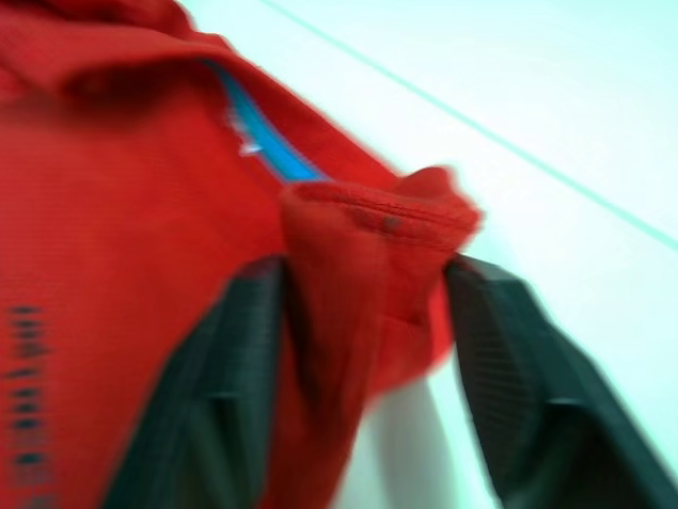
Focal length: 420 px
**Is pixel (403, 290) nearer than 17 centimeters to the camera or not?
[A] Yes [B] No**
A

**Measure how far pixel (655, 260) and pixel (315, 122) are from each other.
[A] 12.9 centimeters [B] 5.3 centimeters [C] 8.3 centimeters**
A

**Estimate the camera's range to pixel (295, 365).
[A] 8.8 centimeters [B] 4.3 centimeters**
A

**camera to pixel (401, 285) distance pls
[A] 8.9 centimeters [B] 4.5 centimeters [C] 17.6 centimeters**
A

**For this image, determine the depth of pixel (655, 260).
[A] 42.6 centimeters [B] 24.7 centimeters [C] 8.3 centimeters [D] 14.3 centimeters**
D

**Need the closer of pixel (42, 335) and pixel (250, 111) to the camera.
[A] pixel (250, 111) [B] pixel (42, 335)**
B

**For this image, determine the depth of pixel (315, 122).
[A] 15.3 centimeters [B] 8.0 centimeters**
A

